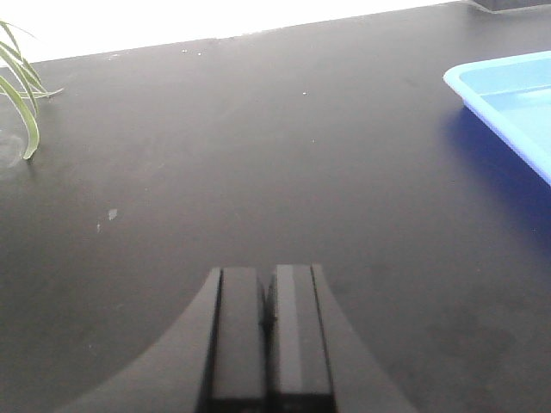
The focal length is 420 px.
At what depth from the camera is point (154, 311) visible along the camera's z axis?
27.9cm

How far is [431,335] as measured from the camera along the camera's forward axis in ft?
0.780

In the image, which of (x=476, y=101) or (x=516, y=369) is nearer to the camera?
(x=516, y=369)

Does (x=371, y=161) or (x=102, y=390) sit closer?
(x=102, y=390)

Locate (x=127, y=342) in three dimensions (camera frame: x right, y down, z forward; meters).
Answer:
(-0.086, 0.095, 0.262)

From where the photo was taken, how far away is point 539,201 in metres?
0.311

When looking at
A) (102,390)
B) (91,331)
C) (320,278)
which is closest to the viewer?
(102,390)

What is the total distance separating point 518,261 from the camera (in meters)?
0.271

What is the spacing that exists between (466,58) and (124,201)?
440 millimetres

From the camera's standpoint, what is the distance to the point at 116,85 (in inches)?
24.50

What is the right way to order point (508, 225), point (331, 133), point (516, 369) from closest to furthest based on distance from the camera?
point (516, 369) → point (508, 225) → point (331, 133)

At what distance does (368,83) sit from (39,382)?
0.441 meters

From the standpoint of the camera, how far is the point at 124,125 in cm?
51.3

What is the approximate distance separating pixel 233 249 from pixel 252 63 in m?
0.386

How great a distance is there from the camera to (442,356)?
22.8 cm

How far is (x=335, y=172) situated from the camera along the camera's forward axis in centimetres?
37.5

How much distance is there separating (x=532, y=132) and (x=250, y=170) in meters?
0.253

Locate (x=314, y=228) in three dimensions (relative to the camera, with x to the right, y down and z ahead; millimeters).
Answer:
(36, 30, 322)

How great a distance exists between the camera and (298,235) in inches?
12.52

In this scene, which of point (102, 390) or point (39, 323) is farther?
point (39, 323)

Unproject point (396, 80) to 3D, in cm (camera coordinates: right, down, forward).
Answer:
(15.4, -12.9, 50.9)

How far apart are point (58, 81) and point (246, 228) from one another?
50.0cm

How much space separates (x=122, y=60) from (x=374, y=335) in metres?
0.629
